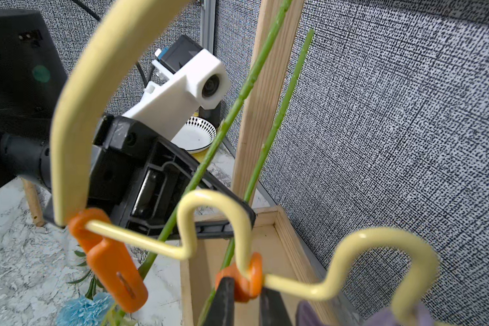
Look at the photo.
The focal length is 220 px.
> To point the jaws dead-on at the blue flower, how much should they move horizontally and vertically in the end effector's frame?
Left: 23.6 cm; down: 22.8 cm
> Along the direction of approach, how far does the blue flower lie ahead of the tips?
About 12.8 cm
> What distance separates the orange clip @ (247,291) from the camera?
About 8.6 cm
